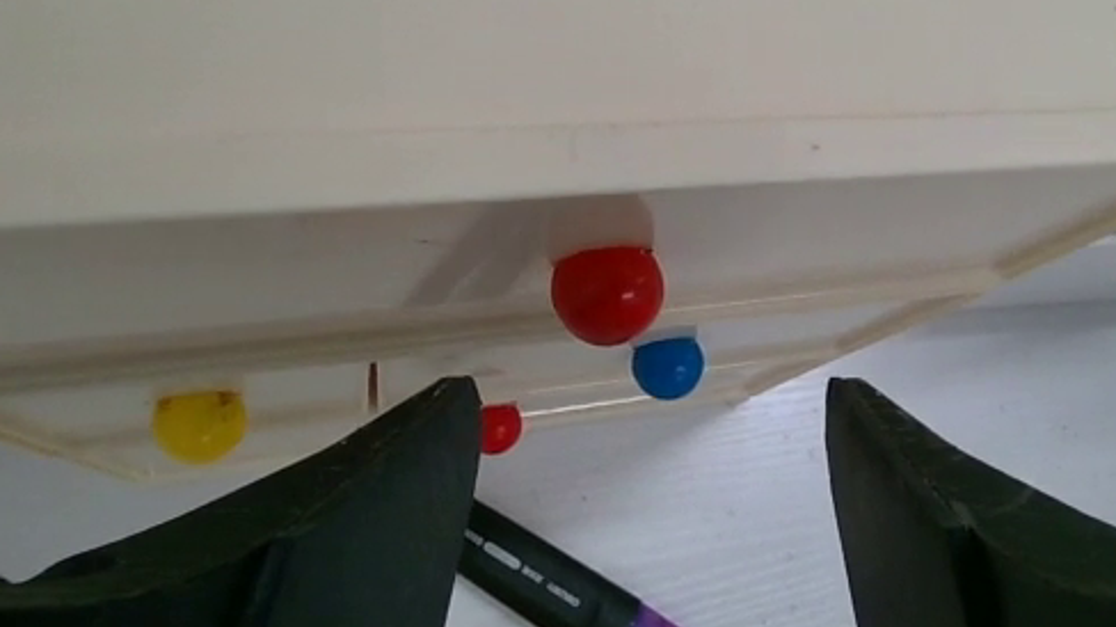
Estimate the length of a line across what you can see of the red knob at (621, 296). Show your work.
Actual size: about 1.8 cm
Endpoints: (552, 296), (662, 296)
Size in pixels = 662 - 552 = 110 px
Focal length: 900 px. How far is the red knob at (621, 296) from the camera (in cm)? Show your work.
Depth = focal length * actual size / size in pixels = 900 * 1.8 / 110 = 14.7 cm
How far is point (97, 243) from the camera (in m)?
0.100
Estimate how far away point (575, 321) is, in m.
0.149
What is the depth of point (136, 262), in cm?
10.7
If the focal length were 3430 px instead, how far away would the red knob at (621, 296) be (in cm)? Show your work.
Depth = focal length * actual size / size in pixels = 3430 * 1.8 / 110 = 56.1 cm
